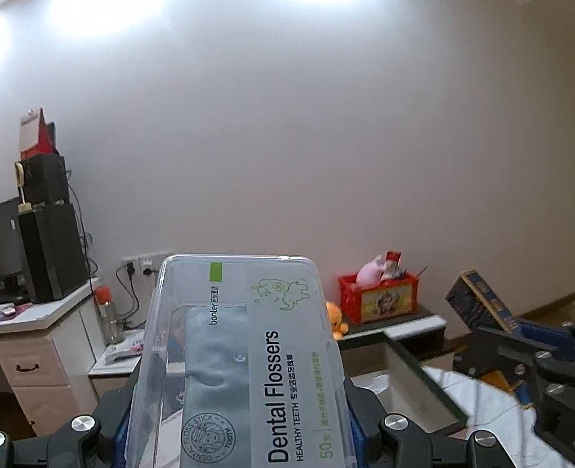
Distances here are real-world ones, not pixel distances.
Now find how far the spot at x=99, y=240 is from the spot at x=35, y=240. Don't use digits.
thirty-seven centimetres

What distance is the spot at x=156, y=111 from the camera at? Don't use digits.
one hundred twenty-eight centimetres

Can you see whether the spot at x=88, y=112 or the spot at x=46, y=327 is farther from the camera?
the spot at x=88, y=112

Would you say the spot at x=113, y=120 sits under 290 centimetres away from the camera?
yep

